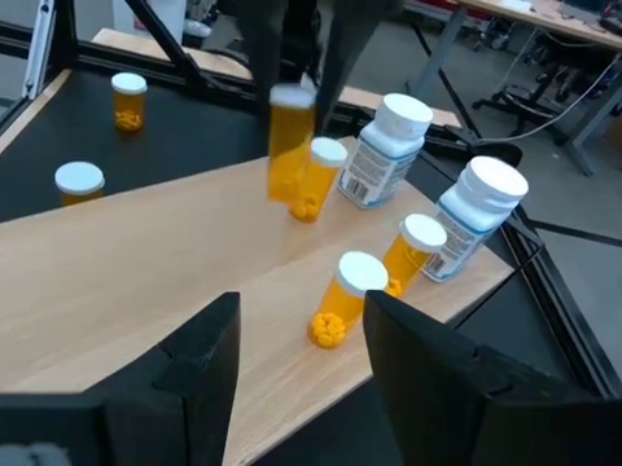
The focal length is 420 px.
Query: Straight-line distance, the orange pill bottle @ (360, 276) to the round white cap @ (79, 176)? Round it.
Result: 32 centimetres
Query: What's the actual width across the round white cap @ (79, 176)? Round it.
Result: 4 centimetres
